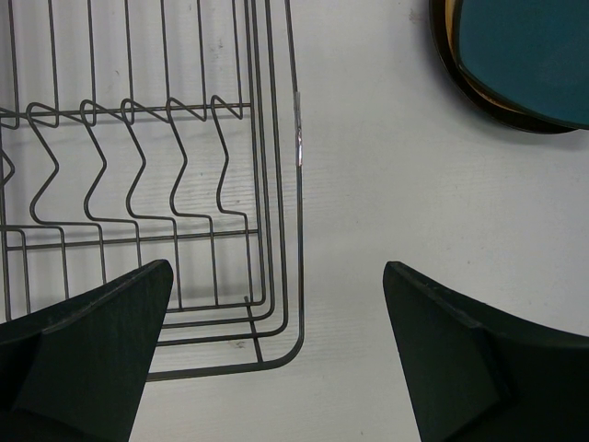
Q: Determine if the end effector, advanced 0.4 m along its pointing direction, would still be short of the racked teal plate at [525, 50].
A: no
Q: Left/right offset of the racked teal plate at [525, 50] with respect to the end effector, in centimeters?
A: right by 21.1
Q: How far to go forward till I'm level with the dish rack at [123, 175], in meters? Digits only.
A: 0.153
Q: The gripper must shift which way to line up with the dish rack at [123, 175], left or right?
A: left
